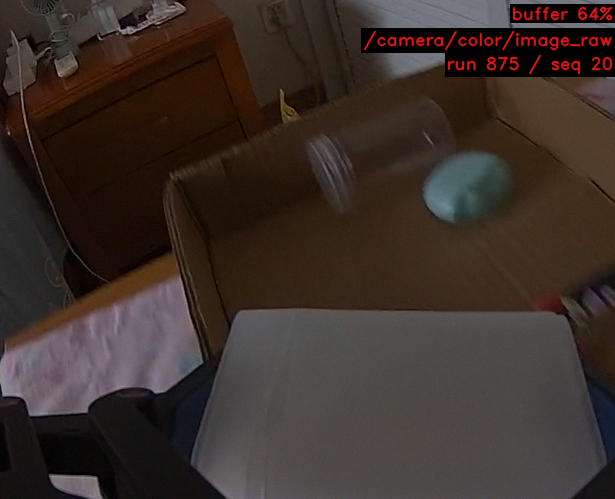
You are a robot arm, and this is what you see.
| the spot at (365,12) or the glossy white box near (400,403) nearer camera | The glossy white box near (400,403). |
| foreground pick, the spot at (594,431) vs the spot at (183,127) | The spot at (594,431). |
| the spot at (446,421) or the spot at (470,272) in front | The spot at (446,421). |
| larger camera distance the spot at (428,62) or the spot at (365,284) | The spot at (428,62). |
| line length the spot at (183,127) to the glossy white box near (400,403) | 1.080 m. |
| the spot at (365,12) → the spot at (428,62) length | 0.259 m. |
